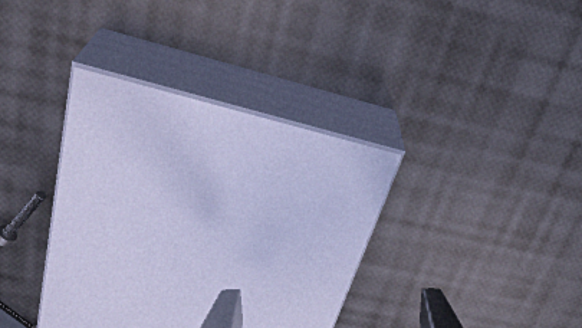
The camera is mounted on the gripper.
camera-to-point (x=138, y=53) distance (centimeters)	16.7
camera range to the bolt at (x=10, y=230) (centimeters)	20.0
camera range to the box at (x=209, y=206) (centimeters)	17.0
point (x=78, y=12) z distance from camera (centimeters)	17.3
measured depth of point (x=416, y=33) (centimeters)	17.3
point (x=505, y=308) minus point (x=492, y=102) depth (centimeters)	3.3
